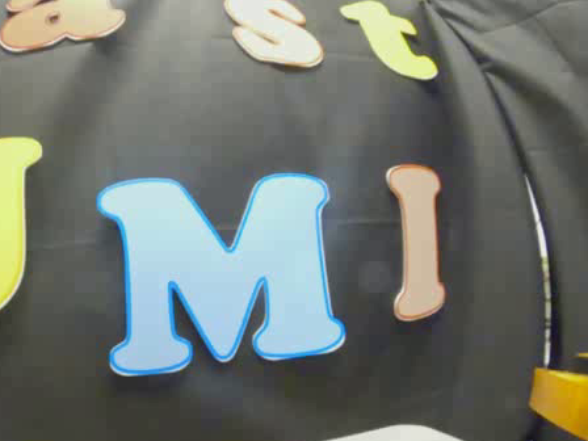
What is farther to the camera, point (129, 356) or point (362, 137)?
point (362, 137)

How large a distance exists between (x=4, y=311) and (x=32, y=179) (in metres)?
0.206

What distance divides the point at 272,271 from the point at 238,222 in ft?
0.285

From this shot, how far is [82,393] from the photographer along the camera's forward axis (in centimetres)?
43.5

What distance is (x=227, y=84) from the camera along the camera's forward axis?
62.3 cm

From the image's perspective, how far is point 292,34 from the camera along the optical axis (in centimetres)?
67.7

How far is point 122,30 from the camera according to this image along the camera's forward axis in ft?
1.888

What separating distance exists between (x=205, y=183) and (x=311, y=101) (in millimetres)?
234

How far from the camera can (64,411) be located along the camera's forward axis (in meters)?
0.420

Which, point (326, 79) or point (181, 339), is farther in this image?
point (326, 79)

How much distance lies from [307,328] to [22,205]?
0.424m

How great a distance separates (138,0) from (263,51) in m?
0.227

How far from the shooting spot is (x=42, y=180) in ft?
1.554

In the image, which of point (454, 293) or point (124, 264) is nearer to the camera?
point (124, 264)

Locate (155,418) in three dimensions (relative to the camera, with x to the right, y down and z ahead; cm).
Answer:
(-16.3, 29.2, 46.8)

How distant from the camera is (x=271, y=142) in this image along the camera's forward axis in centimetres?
61.9

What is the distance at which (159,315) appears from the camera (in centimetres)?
47.8

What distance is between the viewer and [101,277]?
48.2 centimetres

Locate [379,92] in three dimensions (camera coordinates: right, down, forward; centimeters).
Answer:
(16.3, -23.7, 67.3)

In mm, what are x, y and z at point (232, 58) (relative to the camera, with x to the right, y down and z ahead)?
(-71, -297, 642)

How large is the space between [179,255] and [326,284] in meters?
0.207
